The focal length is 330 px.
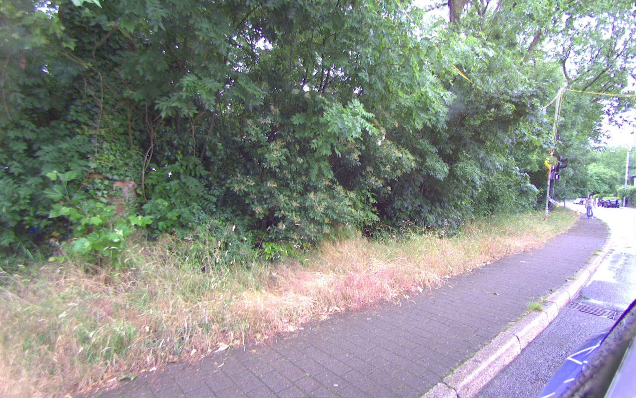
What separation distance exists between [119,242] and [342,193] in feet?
11.4

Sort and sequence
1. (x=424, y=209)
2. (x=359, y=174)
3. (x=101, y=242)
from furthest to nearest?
(x=424, y=209) → (x=359, y=174) → (x=101, y=242)

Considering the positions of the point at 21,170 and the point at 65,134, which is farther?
the point at 65,134

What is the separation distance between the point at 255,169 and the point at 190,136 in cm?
96

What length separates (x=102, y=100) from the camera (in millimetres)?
3870

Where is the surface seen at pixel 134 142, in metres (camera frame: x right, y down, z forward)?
(-2.27, -0.64, 4.16)

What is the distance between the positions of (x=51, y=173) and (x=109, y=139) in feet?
2.65

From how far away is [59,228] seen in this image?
3702 millimetres

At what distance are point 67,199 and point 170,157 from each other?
124 centimetres

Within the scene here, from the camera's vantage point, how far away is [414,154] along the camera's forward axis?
700cm

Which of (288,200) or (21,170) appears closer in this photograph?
(21,170)

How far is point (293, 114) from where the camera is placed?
4383 mm

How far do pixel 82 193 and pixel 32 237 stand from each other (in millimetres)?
948

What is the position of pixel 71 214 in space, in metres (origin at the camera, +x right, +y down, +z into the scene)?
(-2.43, 0.19, 3.30)

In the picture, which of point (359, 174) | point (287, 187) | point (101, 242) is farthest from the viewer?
point (359, 174)

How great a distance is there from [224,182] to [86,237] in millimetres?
1993

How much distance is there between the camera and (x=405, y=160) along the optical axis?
20.8 ft

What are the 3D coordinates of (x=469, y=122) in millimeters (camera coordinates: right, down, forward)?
(4103, -1849, 8658)

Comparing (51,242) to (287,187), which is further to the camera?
(287,187)

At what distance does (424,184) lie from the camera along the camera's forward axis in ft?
30.6

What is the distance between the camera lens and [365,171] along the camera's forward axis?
6.21 m

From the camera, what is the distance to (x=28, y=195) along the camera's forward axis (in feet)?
10.6

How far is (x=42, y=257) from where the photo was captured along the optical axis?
3564mm
